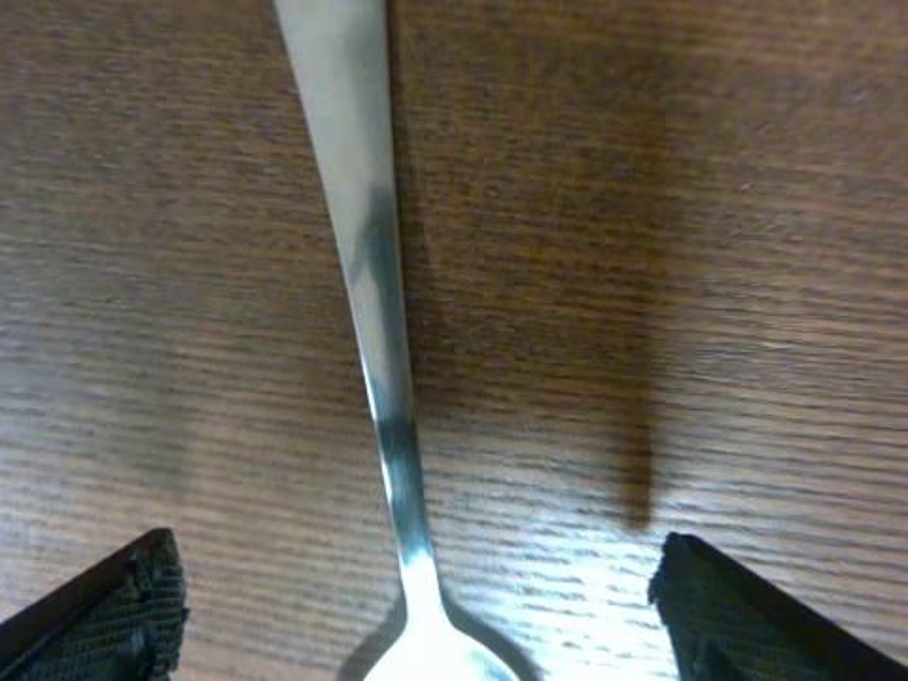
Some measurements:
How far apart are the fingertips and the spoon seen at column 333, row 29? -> 8.2 cm
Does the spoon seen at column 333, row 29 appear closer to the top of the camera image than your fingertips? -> yes
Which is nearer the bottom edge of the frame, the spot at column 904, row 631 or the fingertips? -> the spot at column 904, row 631
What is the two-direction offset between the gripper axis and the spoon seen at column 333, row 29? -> 1.3 cm to the left; 7.5 cm up
